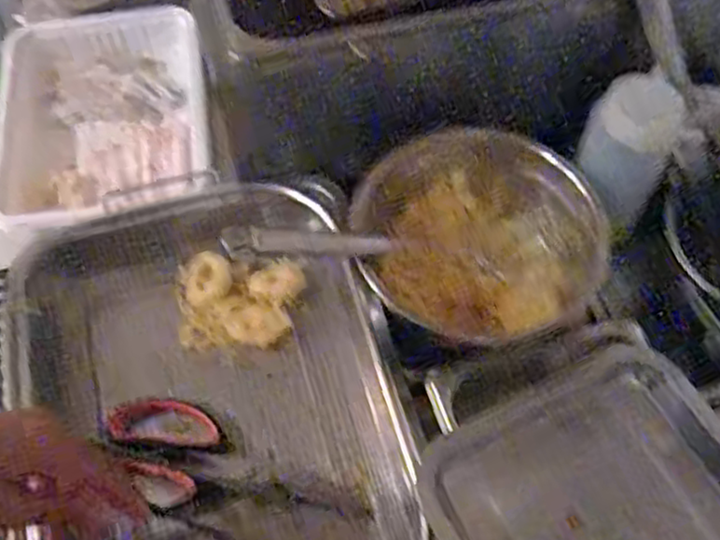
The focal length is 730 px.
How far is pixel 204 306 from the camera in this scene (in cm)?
64.0

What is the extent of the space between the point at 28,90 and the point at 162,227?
31.7 cm

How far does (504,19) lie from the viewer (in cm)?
61.9

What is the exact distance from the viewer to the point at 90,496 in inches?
21.90

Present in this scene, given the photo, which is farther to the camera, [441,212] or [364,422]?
[441,212]

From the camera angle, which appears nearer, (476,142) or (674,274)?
(674,274)

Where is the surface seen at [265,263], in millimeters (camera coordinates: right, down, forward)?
(-84, -6, 645)

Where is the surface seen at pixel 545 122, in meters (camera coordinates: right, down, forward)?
(0.163, -0.130, 0.648)

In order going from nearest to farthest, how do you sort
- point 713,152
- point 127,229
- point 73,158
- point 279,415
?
point 713,152, point 279,415, point 127,229, point 73,158

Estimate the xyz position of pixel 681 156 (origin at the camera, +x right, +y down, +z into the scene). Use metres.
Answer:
(0.240, -0.085, 0.549)

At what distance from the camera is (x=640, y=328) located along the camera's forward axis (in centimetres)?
54.9

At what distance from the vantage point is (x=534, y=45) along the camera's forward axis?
2.066 ft

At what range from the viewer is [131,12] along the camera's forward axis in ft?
2.57

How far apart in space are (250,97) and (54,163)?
9.22 inches

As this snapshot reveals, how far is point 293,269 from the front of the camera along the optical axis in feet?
2.10

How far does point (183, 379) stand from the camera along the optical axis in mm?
620

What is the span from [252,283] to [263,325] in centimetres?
3.8

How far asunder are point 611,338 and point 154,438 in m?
0.37

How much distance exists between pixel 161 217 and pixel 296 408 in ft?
0.69

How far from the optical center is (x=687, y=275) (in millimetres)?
543

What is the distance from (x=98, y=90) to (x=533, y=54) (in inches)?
17.62

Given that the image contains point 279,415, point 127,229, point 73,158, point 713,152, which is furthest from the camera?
point 73,158
